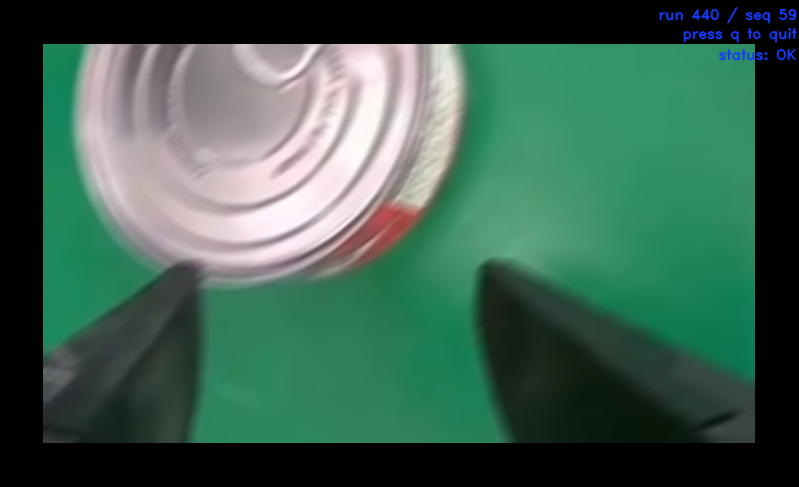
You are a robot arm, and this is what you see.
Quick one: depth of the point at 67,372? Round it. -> approximately 7 cm
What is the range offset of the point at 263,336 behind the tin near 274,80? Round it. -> approximately 4 cm
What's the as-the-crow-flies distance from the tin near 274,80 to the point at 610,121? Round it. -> approximately 7 cm
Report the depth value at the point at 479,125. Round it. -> approximately 16 cm
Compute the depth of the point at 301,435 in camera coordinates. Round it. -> approximately 17 cm
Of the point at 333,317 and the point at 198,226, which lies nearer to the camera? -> the point at 198,226
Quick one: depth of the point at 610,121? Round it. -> approximately 15 cm
